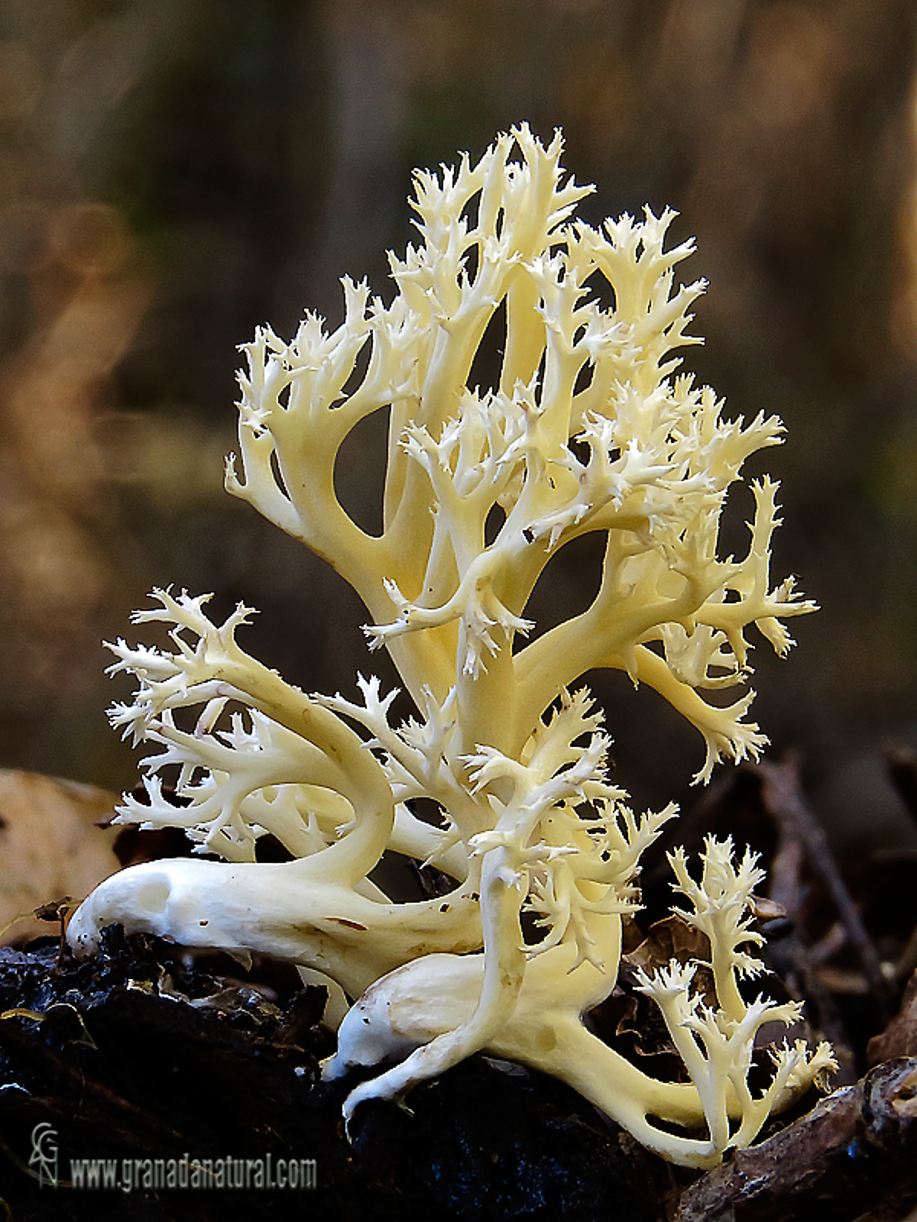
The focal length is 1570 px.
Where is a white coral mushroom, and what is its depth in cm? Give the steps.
Position in the image: (474, 662)
Opposite edges: (443, 1066), (520, 127)
Span in pixels = √((520 - 443)² + (1066 - 127)²) = 942 px
Physical span ≈ 5.8 cm
Depth = focal length × physical span / span in pixels = 1570 × 5.8 / 942 = 9.7 cm
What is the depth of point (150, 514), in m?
0.204
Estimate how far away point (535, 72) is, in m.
0.198
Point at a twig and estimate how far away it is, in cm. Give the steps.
Position in the image: (821, 865)
Opposite edges: (769, 761), (888, 1018)
Span in pixels = √((888 - 769)² + (1018 - 761)²) = 283 px
Physical span ≈ 2.8 cm
Depth = focal length × physical span / span in pixels = 1570 × 2.8 / 283 = 15.5 cm
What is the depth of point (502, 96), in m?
0.198
